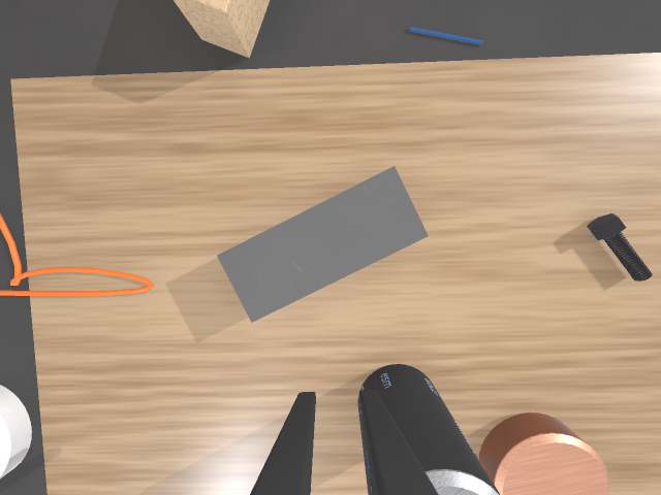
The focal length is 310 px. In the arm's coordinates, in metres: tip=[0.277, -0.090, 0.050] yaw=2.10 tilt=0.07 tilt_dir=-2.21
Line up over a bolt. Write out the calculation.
Bolt: at (619, 244)
Spot straight below the gripper: (337, 302)
Error right in the picture ≈ 0.217 m
Error up in the picture ≈ 0.044 m
Picture right, in the arm's axes = (cos(yaw), sin(yaw)) = (cos(2.10), sin(2.10)) = (-0.505, 0.863)
Picture up, in the arm's axes = (-sin(yaw), cos(yaw)) = (-0.863, -0.505)
Move = error right × picture right + error up × picture up = 0.217 × (-0.505, 0.863) + 0.044 × (-0.863, -0.505) = (-0.148, 0.165) m
New position = tip + move = (0.277, -0.090) + (-0.148, 0.165) = (0.129, 0.075) m
Length of the move = √((-0.148)² + 0.165²) = 0.222 m
Lined up to begin with (within 0.02 m)? 0.222 ≥ 0.02, so no
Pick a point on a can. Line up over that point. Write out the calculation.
Can: at (427, 431)
Spot straight below the gripper: (337, 302)
Error right in the picture ≈ 0.048 m
Error up in the picture ≈ -0.051 m
Picture right, in the arm's axes = (cos(yaw), sin(yaw)) = (cos(2.10), sin(2.10)) = (-0.505, 0.863)
Picture up, in the arm's axes = (-sin(yaw), cos(yaw)) = (-0.863, -0.505)
Move = error right × picture right + error up × picture up = 0.048 × (-0.505, 0.863) + (-0.051) × (-0.863, -0.505) = (0.020, 0.067) m
New position = tip + move = (0.277, -0.090) + (0.020, 0.067) = (0.297, -0.023) m
Length of the move = √(0.020² + 0.067²) = 0.070 m
Lined up to begin with (within 0.02 m)? 0.070 ≥ 0.02, so no
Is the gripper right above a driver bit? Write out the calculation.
Driver bit: at (446, 35)
Spot straight below the gripper: (337, 302)
Error right in the picture ≈ 0.090 m
Error up in the picture ≈ 0.209 m
Picture right, in the arm's axes = (cos(yaw), sin(yaw)) = (cos(2.10), sin(2.10)) = (-0.505, 0.863)
Picture up, in the arm's axes = (-sin(yaw), cos(yaw)) = (-0.863, -0.505)
Move = error right × picture right + error up × picture up = 0.090 × (-0.505, 0.863) + 0.209 × (-0.863, -0.505) = (-0.226, -0.028) m
New position = tip + move = (0.277, -0.090) + (-0.226, -0.028) = (0.051, -0.118) m
Length of the move = √((-0.226)² + (-0.028)²) = 0.228 m
Lined up (within 0.02 m)? 0.228 ≥ 0.02, so no
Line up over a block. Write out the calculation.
Block: at (323, 244)
Spot straight below the gripper: (337, 302)
Error right in the picture ≈ -0.009 m
Error up in the picture ≈ 0.050 m
Picture right, in the arm's axes = (cos(yaw), sin(yaw)) = (cos(2.10), sin(2.10)) = (-0.505, 0.863)
Picture up, in the arm's axes = (-sin(yaw), cos(yaw)) = (-0.863, -0.505)
Move = error right × picture right + error up × picture up = -0.009 × (-0.505, 0.863) + 0.050 × (-0.863, -0.505) = (-0.039, -0.033) m
New position = tip + move = (0.277, -0.090) + (-0.039, -0.033) = (0.238, -0.123) m
Length of the move = √((-0.039)² + (-0.033)²) = 0.051 m
Lined up to begin with (within 0.02 m)? 0.051 ≥ 0.02, so no
